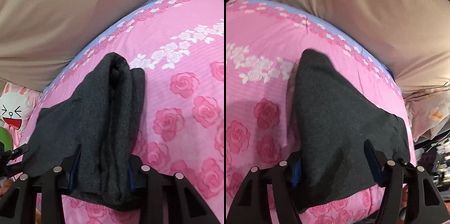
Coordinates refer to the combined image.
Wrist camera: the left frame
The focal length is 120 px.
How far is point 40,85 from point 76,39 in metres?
0.476

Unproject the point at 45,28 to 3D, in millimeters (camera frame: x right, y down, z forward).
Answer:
(-277, -370, 356)

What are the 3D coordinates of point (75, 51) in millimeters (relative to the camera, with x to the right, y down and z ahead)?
(-184, -322, 547)

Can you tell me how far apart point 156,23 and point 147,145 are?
0.988 feet

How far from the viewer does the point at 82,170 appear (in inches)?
3.50

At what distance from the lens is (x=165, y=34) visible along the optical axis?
184 mm

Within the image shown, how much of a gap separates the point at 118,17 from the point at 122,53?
1.087 feet

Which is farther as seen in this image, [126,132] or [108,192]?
[126,132]

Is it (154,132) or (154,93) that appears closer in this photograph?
(154,132)

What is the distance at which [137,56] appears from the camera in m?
0.205

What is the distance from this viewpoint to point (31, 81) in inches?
26.73

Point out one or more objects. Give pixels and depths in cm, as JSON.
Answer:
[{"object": "white bunny cushion", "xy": [12, 111], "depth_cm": 64.5}]

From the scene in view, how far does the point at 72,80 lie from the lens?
15.57 inches

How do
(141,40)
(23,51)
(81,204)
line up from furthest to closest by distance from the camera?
(23,51), (141,40), (81,204)

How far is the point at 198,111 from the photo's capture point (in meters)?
0.095

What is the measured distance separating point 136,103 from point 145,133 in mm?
36

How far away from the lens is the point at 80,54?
525 mm

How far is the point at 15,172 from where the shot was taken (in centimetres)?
19.6
